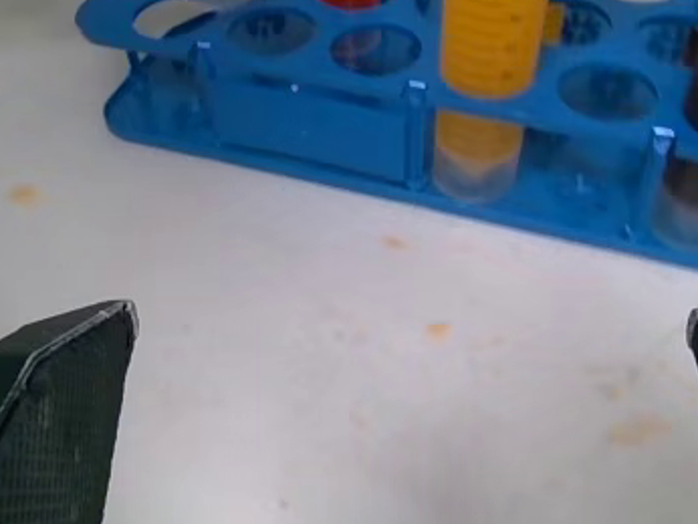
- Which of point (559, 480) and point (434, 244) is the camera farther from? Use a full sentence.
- In terms of distance to the camera, between point (559, 480) and point (434, 244) the larger belongs to point (434, 244).
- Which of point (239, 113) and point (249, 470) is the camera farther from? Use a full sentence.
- In terms of distance to the camera, between point (239, 113) and point (249, 470) the larger belongs to point (239, 113).
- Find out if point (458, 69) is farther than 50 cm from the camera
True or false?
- False.
